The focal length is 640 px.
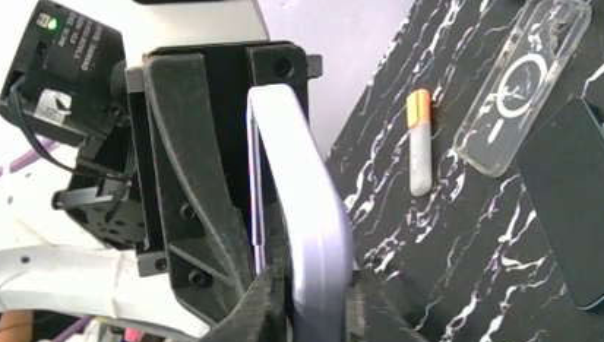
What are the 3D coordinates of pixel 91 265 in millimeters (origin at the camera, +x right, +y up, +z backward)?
(-172, -78, -531)

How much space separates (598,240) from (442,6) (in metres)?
0.38

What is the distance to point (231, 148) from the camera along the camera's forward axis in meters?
0.25

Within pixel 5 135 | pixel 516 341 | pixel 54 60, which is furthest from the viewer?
pixel 5 135

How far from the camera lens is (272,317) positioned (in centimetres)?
10.7

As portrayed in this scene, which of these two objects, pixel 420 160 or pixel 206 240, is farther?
pixel 420 160

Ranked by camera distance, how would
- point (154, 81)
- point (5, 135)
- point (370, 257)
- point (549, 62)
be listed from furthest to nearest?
point (5, 135), point (370, 257), point (549, 62), point (154, 81)

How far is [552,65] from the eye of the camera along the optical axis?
1.575ft

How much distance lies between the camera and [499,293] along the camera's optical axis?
0.45 m

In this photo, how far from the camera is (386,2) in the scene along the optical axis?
2.578ft

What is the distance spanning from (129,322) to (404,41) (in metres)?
0.43

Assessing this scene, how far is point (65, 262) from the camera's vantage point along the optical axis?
530mm

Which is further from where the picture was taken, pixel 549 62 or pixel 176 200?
pixel 549 62

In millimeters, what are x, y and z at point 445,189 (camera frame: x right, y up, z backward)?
(129, -17, -561)

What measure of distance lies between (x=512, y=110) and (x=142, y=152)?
1.140ft

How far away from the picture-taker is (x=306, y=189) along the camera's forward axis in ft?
0.42

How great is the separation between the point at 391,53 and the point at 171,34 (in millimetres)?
543

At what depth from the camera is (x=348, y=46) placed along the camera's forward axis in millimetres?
801

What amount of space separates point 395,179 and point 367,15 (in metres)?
0.25

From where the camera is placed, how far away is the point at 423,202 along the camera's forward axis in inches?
22.96

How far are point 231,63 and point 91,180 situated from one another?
176 millimetres

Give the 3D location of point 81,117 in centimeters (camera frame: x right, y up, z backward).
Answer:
(-10.6, 2.5, -31.6)
